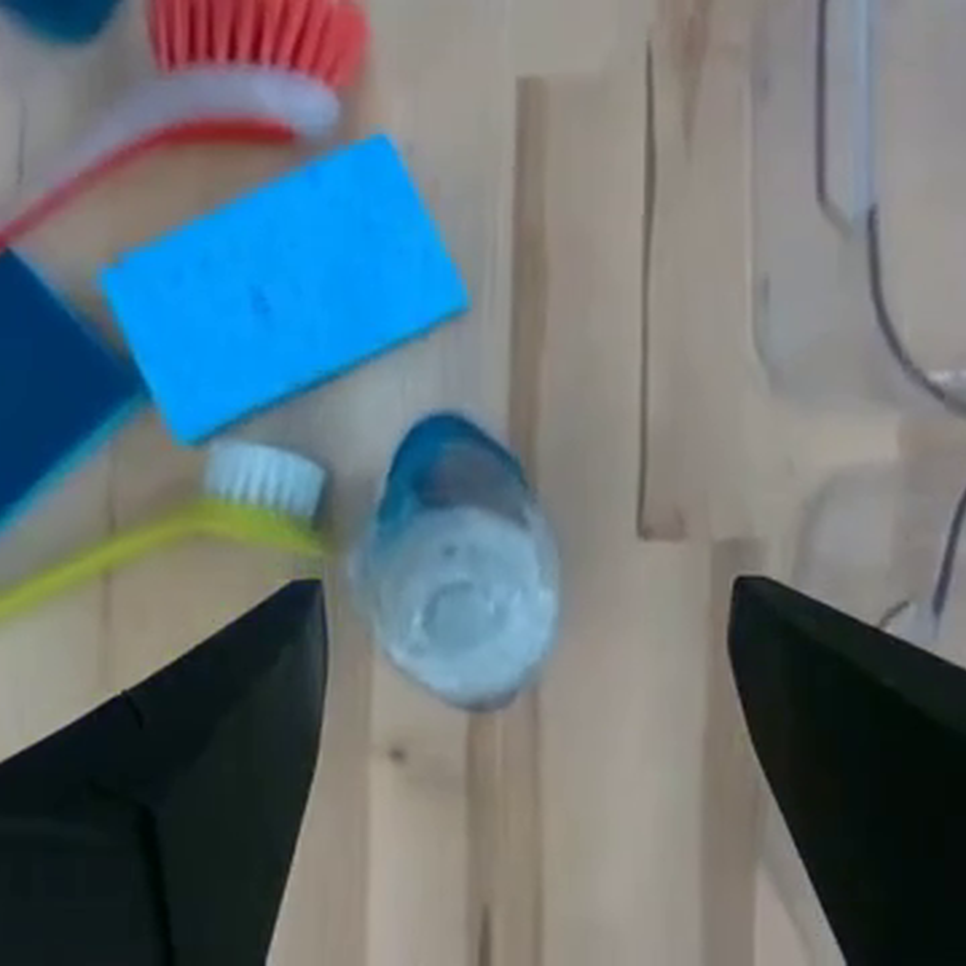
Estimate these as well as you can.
- If someone who confuses left with right were asked to point at the object on the left here, which would they point at, the yellow-green brush at (38, 588) or the sponge at (285, 283)?
= the sponge
- If the picture loses rows of pixels from its top, does the sponge at (285, 283) outlast the yellow-green brush at (38, 588)?
= no
- In image pixel coordinates, with x growing rightward, does the sponge at (285, 283) have a smaller x value than the yellow-green brush at (38, 588)?
= no
